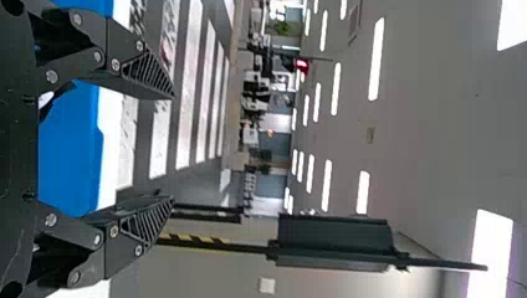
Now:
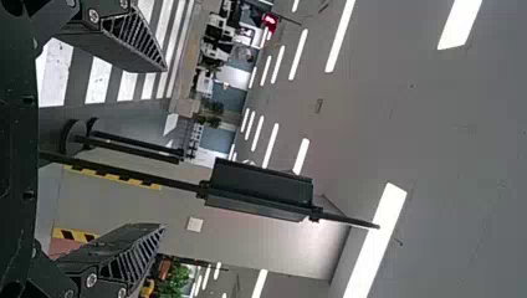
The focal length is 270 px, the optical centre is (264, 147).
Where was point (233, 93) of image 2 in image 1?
[278, 138]
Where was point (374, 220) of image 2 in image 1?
[474, 259]
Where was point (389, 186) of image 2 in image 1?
[483, 214]
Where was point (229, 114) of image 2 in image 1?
[278, 159]
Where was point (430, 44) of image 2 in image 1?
[486, 47]
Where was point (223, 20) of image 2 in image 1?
[257, 74]
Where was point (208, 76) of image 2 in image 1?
[252, 127]
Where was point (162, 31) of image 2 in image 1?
[205, 97]
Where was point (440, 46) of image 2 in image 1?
[500, 47]
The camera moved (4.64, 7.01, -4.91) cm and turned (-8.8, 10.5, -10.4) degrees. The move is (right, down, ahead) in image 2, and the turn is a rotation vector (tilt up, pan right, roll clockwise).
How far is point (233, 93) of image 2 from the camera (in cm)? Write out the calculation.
Match in image 1: (278, 138)
Lens distortion: small
Without the rotation = (278, 138) rotated by (8.8, -10.5, 10.4) degrees = (234, 94)
Disparity in x = 234 − 233 = 1 px, too small to triangulate
Estimated depth ≈ 1098.5 cm
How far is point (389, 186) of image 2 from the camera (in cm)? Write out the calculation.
Match in image 1: (483, 214)
Lens distortion: small
Without the rotation = (483, 214) rotated by (8.8, -10.5, 10.4) degrees = (396, 195)
Disparity in y = 195 − 186 = 9 px, too small to triangulate
Estimated depth ≈ 232.7 cm
